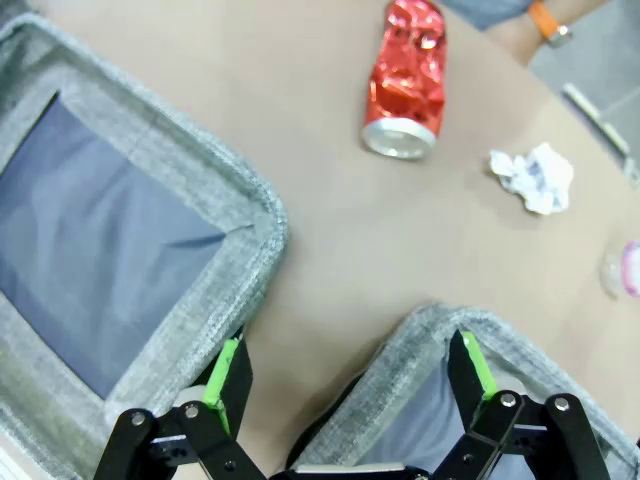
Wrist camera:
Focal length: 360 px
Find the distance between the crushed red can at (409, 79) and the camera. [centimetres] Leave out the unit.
23.0

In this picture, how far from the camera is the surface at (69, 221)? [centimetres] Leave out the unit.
23.3

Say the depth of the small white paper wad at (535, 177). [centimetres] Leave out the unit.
25.2

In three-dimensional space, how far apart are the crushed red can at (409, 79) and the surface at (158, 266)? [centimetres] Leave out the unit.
21.5

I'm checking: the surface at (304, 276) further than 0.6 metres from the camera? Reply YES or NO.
NO.

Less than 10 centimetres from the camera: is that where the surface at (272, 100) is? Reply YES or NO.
NO.

